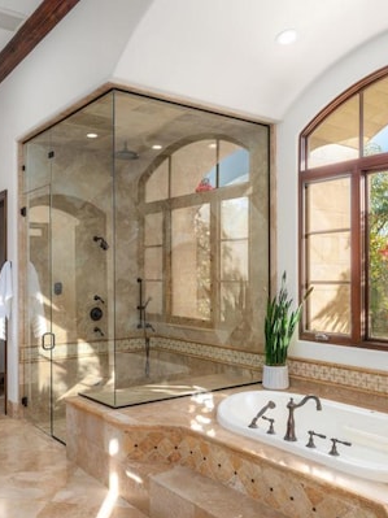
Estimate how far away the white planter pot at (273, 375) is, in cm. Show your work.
Edge pixels: (262, 377), (288, 377)
Actual span ≈ 20.1 cm
Apparent span = 288 - 262 = 26 px
Focal length ≈ 520 px
Distance from the camera = focal length · actual span / apparent span = 520 · 20.1 / 26 = 402.0 cm
